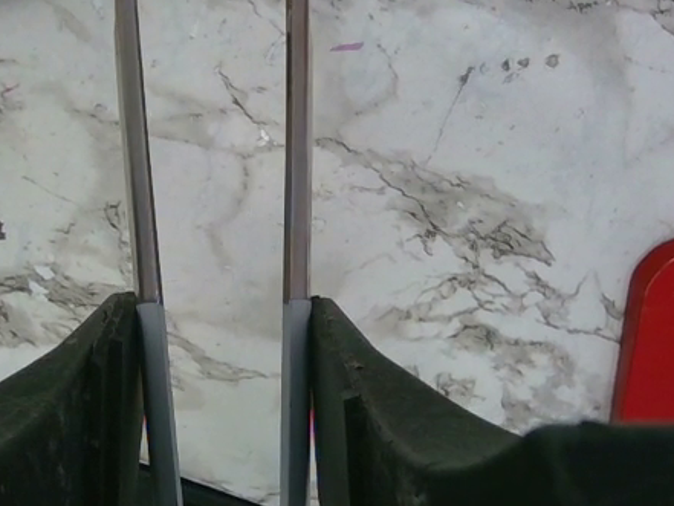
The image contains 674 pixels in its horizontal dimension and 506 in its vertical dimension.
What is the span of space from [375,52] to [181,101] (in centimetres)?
7.6

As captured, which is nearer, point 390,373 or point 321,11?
point 390,373

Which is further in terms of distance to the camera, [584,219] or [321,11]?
[584,219]

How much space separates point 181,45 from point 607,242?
0.220m

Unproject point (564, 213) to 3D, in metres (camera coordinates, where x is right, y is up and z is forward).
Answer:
(0.102, 0.019, 0.316)

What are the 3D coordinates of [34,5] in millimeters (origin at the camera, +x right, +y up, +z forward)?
(-103, 85, 211)

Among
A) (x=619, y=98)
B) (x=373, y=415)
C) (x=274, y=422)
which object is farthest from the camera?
(x=274, y=422)

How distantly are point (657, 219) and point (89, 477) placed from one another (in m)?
0.309

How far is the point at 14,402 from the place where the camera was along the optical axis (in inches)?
3.23

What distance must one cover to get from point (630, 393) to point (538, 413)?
0.161 ft

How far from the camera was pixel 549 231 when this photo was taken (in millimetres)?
320

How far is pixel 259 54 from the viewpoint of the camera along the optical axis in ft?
0.789

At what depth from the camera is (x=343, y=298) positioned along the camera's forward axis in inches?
12.35

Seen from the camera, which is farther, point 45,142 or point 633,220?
point 633,220

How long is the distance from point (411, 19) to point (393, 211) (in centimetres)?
8.3

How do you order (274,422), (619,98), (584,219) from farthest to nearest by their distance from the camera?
(274,422), (584,219), (619,98)

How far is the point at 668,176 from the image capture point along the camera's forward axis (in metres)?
0.318

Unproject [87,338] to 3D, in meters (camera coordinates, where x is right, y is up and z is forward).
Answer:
(-0.043, -0.015, 0.110)

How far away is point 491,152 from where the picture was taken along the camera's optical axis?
28.8cm

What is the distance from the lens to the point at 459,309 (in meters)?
0.335

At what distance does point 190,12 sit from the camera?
226 millimetres

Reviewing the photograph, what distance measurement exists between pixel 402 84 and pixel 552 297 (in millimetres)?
144

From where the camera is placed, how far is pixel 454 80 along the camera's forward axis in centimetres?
26.6
